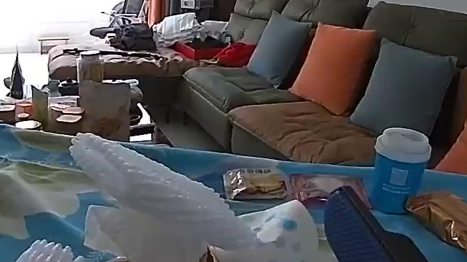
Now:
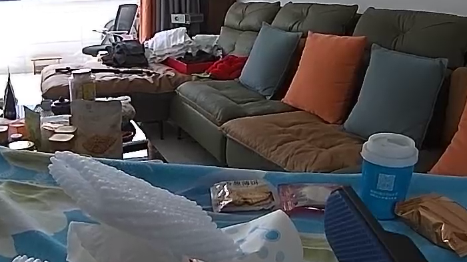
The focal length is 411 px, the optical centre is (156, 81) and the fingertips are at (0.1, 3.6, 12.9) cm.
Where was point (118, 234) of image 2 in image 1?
[142, 218]
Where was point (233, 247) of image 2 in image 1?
[251, 235]
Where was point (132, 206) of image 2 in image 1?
[158, 190]
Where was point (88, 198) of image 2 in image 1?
[114, 181]
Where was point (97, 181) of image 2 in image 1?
[123, 164]
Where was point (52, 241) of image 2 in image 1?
[65, 224]
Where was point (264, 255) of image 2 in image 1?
[280, 244]
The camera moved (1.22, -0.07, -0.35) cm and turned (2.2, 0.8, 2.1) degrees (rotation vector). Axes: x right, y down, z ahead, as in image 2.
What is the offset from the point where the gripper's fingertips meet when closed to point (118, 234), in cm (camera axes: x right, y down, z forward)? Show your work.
In image 1: (142, 218)
Lens distortion: small
With the camera's turn undone = (142, 218) rotated by (-2.2, -0.8, -2.1) degrees = (141, 236)
Disparity in x = 141 - 118 = 23 px
Pixels from centre = 141 - 156 = -15 px
Depth = (focal length * move right - pixels from centre * move ahead) / disparity = (411 * 1.22 - (-15) * (-0.35)) / 23 = (501.42 - 5.25) / 23 = 496.17 / 23 = 21.6 cm
Right of the camera ~ -2.1 cm
Down from the camera ~ 8.5 cm
From the fingertips = (right, down, depth) - fingertips = (-2.1, 8.5, 21.6) - (0.1, 3.6, 12.9) = (-2.2, 4.9, 8.7) cm
Between the fingers? no
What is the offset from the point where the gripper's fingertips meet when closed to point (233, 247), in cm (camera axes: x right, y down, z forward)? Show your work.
In image 1: (251, 235)
Lens distortion: too large to triangulate
Depth by eye ~ 23.2 cm
Right of the camera ~ 4.7 cm
Down from the camera ~ 10.1 cm
From the fingertips = (right, down, depth) - fingertips = (4.7, 10.1, 23.2) - (0.1, 3.6, 12.9) = (4.6, 6.5, 10.3) cm
Between the fingers? no
